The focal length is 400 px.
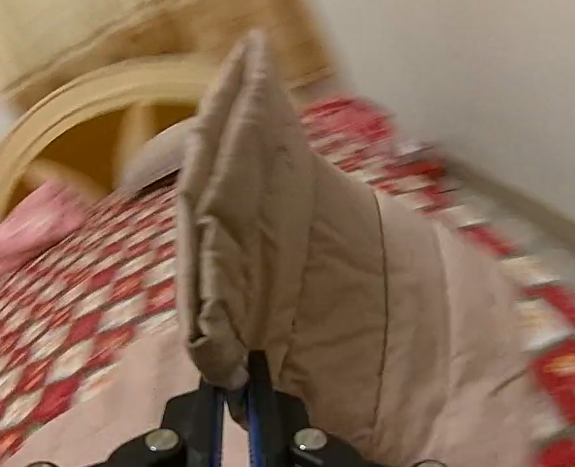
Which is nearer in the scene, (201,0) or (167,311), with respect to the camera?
(167,311)

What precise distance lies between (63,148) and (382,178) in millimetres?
1301

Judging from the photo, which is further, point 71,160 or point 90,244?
point 71,160

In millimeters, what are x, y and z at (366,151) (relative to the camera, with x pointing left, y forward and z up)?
(-225, 1090, 230)

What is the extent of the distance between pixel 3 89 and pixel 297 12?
1283mm

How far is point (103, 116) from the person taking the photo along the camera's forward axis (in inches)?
56.79

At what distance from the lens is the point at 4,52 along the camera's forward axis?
125.7 centimetres

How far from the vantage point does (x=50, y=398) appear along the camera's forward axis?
0.508 m

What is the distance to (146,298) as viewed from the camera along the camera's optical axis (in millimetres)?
697

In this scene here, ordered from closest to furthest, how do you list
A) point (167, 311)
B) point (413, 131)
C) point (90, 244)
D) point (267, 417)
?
point (267, 417) < point (167, 311) < point (90, 244) < point (413, 131)

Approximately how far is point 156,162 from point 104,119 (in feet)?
1.357

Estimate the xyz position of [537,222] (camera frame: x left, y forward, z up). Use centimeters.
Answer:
(-98.5, 132.6, 6.4)

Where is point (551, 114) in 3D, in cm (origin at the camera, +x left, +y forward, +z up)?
(-86.3, 103.0, 39.3)

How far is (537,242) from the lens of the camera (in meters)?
1.278

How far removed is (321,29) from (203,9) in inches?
19.14

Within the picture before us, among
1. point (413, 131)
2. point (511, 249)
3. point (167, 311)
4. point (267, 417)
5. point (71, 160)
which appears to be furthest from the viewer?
point (413, 131)

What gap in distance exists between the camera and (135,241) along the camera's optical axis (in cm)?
98.1

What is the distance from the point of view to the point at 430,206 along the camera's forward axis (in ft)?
2.296

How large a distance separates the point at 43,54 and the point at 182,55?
1.995 feet

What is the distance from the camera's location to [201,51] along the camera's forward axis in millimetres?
1475

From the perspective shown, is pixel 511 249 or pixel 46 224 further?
pixel 46 224

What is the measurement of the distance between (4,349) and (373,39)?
5.807ft

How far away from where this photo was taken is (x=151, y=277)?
30.00 inches
